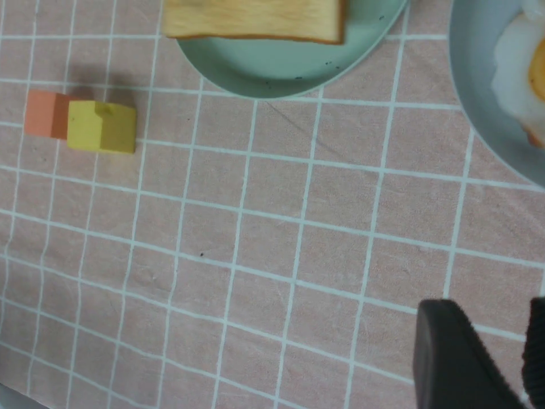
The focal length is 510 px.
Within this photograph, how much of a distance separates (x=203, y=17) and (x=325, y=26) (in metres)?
0.083

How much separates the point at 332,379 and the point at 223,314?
8.9cm

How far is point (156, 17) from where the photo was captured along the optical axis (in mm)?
402

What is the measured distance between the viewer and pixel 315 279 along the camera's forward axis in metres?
0.330

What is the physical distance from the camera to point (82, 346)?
43.1 centimetres

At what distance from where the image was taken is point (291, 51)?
1.121 feet

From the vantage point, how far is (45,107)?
1.335 feet

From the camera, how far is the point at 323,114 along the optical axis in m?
0.331

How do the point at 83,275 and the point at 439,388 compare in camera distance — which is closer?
the point at 439,388

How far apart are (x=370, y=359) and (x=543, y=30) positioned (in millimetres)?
205

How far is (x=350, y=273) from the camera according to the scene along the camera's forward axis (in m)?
0.319

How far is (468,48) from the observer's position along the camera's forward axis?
282 mm

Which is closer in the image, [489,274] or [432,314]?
[432,314]

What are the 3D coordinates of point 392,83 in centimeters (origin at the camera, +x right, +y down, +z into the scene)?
(7.2, -7.3, 31.0)

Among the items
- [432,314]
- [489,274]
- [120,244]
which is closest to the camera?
[432,314]

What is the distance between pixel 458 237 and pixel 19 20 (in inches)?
16.98

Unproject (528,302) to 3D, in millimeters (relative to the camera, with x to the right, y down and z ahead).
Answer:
(136, 52, 270)

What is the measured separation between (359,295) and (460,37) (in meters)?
0.158

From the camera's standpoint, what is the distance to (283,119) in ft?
1.134

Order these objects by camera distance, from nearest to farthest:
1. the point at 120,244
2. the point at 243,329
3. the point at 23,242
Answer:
the point at 243,329
the point at 120,244
the point at 23,242

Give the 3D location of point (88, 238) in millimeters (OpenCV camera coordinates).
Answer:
(-152, 29, 431)

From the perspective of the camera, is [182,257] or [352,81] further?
[182,257]

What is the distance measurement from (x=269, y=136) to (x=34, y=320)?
0.916 ft
